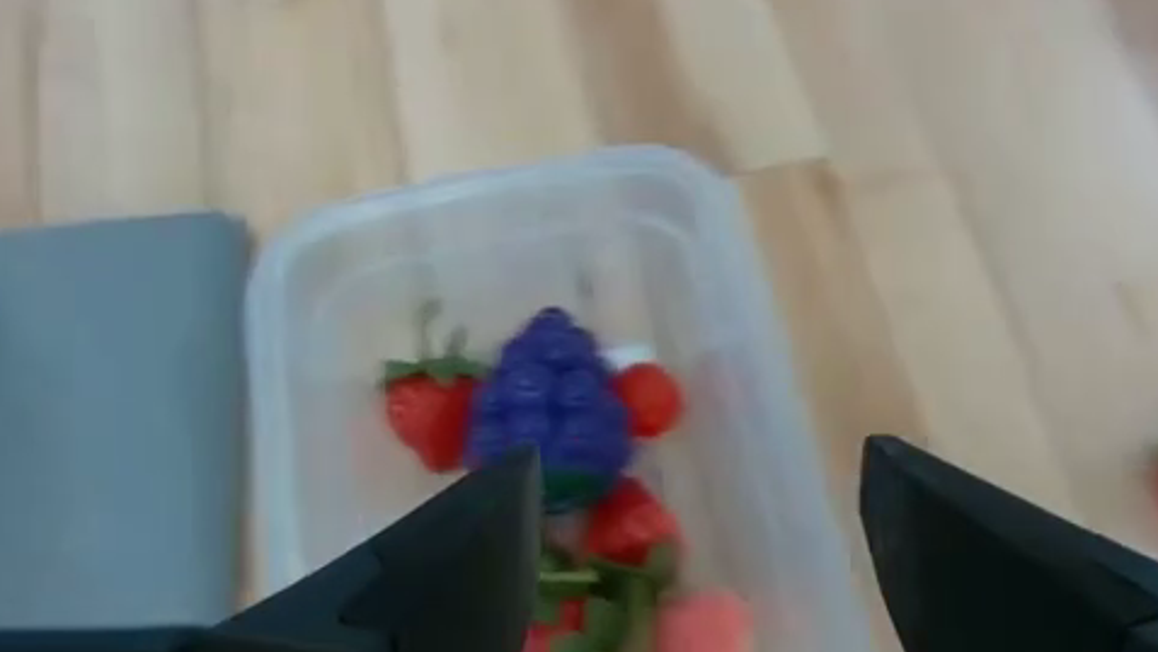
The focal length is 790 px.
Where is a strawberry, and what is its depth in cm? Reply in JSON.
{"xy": [631, 524], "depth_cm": 22.5}
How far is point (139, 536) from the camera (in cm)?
24.0
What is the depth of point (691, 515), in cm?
25.8
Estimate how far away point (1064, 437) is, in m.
0.269
